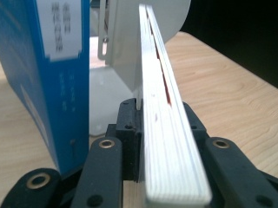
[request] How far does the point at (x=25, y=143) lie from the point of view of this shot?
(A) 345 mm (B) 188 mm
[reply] B
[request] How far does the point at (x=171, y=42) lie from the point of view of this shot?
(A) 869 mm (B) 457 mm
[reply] B
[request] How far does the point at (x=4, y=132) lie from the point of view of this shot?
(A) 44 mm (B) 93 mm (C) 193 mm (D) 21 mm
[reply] C
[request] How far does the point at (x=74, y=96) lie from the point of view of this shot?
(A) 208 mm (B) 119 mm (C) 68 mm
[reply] B
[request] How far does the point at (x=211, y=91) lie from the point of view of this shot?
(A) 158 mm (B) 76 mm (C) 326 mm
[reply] C
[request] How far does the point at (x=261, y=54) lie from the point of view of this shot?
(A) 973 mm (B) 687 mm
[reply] A
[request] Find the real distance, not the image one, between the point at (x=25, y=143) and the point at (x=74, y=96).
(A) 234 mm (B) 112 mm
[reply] B
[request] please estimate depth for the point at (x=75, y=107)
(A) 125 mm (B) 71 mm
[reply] A
